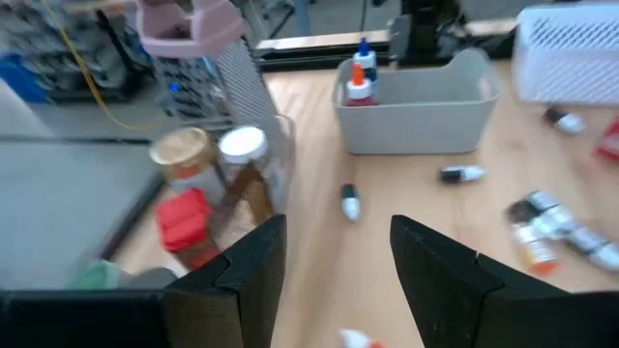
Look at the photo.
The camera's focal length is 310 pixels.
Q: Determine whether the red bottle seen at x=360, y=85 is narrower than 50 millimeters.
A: Yep
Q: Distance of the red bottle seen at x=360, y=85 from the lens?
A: Approximately 37.4 centimeters
